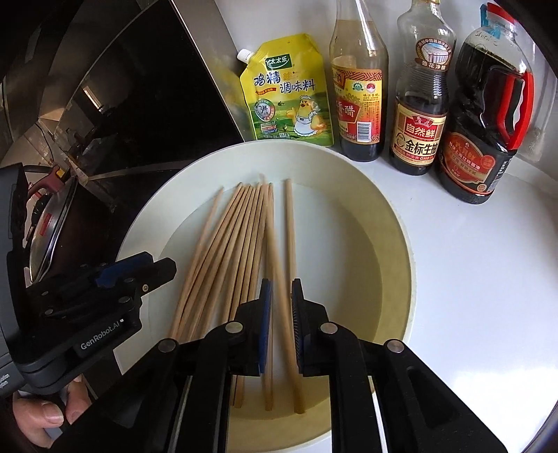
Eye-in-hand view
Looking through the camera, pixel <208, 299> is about 20.5 centimetres away.
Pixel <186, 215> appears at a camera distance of 26.9 centimetres.
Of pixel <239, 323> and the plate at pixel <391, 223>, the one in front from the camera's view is pixel <239, 323>.
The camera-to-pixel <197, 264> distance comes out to 22.5 centimetres.
